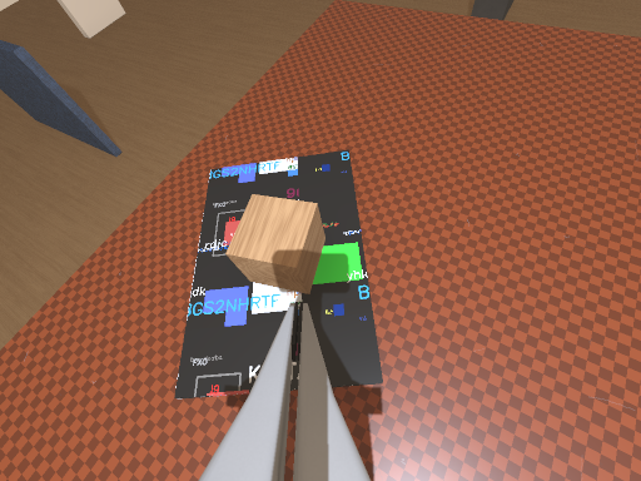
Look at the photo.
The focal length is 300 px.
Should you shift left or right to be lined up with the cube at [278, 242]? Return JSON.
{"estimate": "left"}
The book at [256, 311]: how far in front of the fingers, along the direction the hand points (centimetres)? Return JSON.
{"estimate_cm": 8.5}
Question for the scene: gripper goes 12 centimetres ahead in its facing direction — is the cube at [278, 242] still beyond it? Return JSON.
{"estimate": false}
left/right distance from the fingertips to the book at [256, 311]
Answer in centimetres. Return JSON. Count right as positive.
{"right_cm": -4.5}
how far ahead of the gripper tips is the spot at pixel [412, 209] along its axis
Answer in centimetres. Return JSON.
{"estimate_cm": 16.8}
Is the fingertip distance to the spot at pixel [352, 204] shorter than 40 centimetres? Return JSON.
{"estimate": true}
